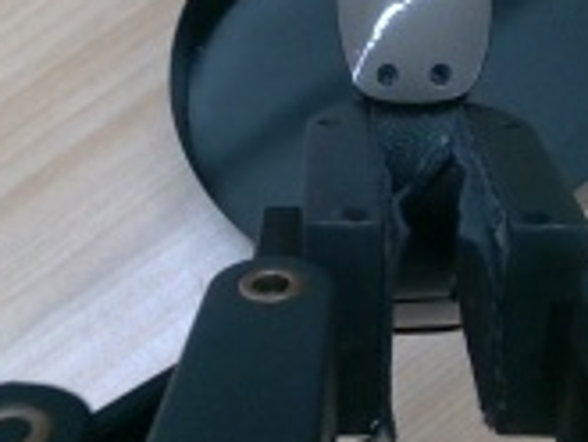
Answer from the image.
measured depth of the point at (x=23, y=436) ... 6.6 centimeters
range to the point at (x=172, y=133) ... 30.6 centimeters
depth of the point at (x=197, y=351) ... 7.0 centimeters
the point at (x=522, y=48) depth estimate ... 29.9 centimeters
closest between the point at (x=422, y=322) and the point at (x=65, y=365) ... the point at (x=422, y=322)
measured distance the point at (x=65, y=365) to the point at (x=44, y=261) ... 4.0 centimeters
the point at (x=44, y=261) camera distance ... 30.0 centimeters
